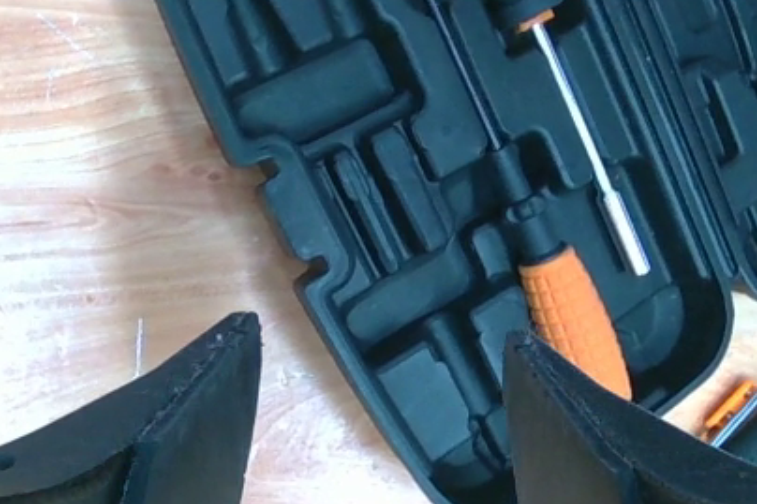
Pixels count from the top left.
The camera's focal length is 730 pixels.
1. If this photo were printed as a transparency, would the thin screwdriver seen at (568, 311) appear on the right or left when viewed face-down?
left
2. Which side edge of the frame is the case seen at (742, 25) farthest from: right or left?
left
